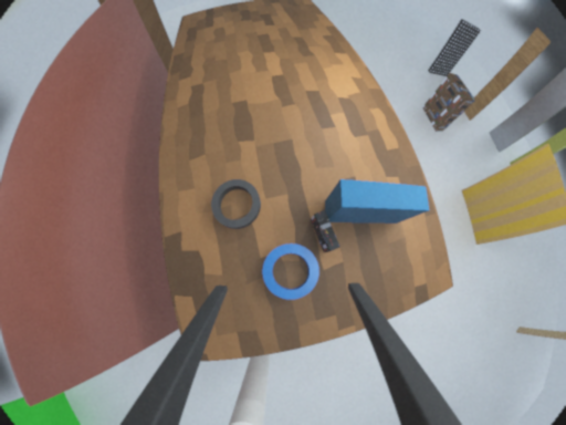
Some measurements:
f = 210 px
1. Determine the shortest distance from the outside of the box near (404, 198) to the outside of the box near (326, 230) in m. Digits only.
0.008
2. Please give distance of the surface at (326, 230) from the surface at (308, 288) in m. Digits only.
0.123
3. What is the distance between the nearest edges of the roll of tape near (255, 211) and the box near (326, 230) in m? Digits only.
0.112
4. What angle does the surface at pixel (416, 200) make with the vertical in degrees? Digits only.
90
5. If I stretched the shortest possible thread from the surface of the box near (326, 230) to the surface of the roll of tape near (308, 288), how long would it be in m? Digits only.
0.025
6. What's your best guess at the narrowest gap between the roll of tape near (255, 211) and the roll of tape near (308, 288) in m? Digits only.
0.076
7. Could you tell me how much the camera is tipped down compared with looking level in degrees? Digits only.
77
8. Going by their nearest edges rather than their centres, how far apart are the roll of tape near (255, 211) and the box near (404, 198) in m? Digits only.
0.144
